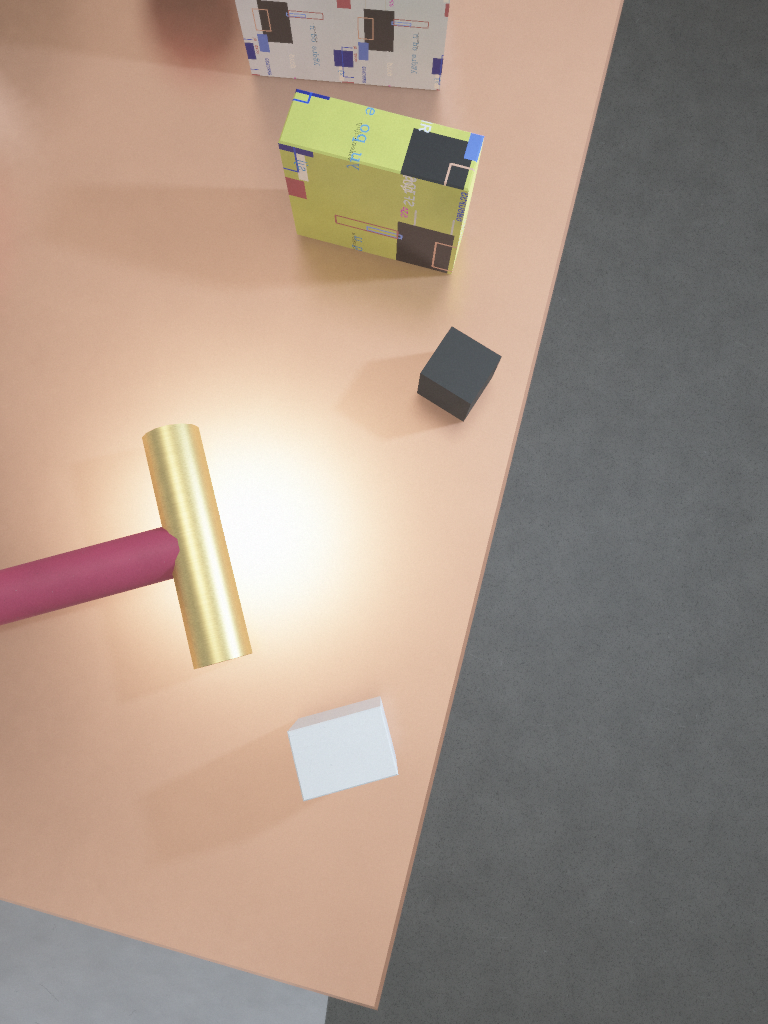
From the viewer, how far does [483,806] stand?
1.152m

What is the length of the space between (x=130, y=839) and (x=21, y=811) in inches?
2.03

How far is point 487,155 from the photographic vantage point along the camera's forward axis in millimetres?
365

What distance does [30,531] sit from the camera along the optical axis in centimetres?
32.9

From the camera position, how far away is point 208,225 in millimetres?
356

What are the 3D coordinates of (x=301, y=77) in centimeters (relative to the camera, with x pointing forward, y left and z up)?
(36.9, 4.5, 23.7)

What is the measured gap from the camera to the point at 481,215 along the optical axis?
35.9 cm

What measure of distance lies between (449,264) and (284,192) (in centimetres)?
9.8

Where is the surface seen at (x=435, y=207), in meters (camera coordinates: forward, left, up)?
(0.301, -0.023, 0.135)

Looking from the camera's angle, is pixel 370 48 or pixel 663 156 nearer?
pixel 370 48

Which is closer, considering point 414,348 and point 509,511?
point 414,348

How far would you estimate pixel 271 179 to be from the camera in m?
0.361

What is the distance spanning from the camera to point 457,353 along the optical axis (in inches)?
12.47

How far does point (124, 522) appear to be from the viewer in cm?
33.0

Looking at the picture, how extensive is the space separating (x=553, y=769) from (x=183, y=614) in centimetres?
102.0

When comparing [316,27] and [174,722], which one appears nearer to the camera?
[174,722]

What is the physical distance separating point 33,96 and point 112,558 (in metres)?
0.264
